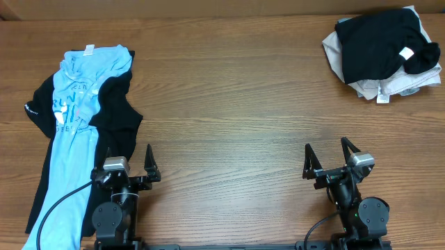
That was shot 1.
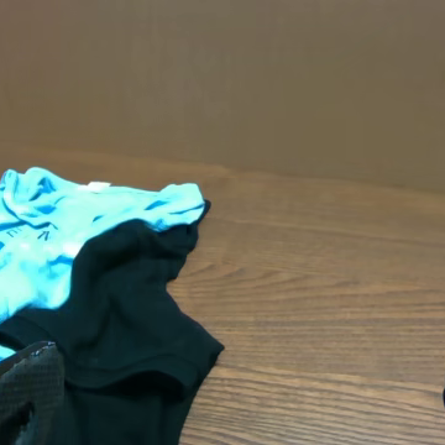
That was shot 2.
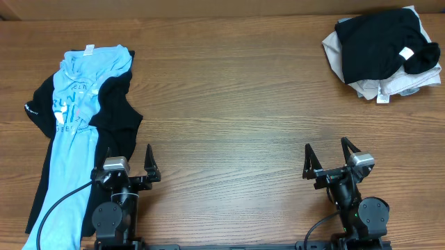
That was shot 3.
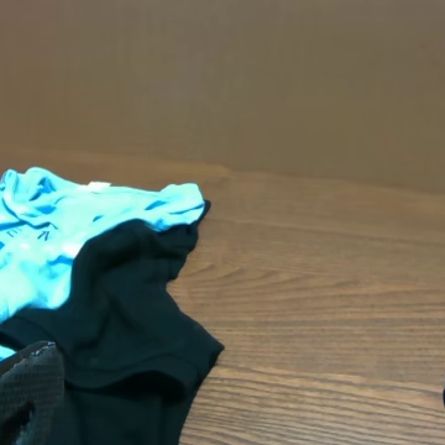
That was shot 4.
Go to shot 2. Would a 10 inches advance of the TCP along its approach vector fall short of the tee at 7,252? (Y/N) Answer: N.
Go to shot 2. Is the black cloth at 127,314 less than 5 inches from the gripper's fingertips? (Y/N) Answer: N.
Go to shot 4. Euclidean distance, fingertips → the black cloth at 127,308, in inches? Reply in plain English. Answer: The black cloth at 127,308 lies roughly 9.3 inches from the fingertips.
